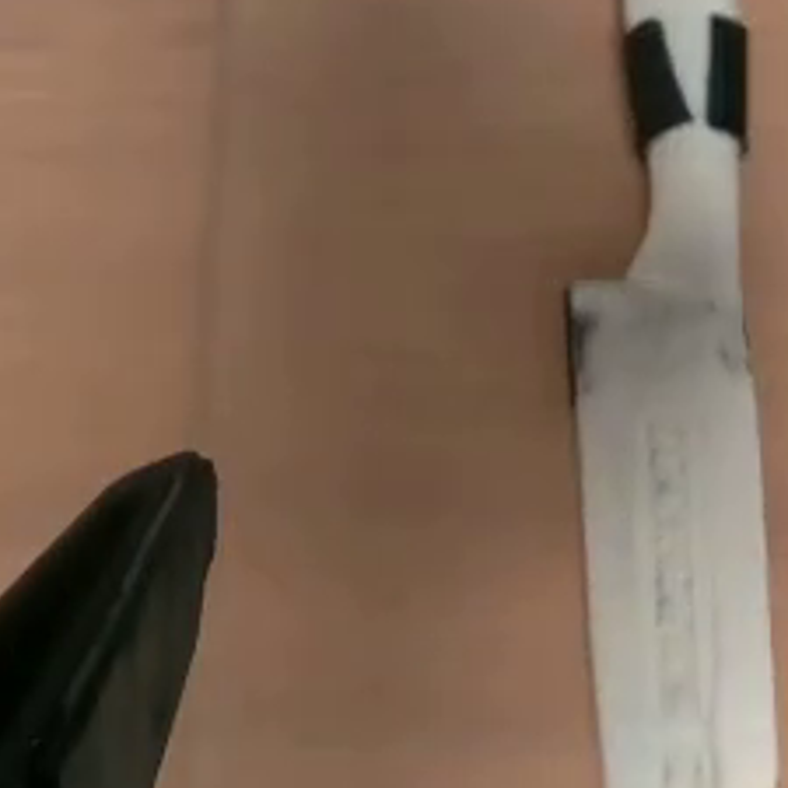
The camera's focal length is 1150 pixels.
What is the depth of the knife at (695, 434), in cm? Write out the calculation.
Real size ≈ 4.3 cm
Edges: (580, 440), (758, 432)
Apparent size = sqrt((758 - 580)^2 + (440 - 432)^2) = 178 px
Distance from the camera = focal length * real size / apparent size = 1150 * 4.3 / 178 = 27.8 cm
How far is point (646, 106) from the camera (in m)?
0.29
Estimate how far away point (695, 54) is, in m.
0.30
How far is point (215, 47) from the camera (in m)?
0.31
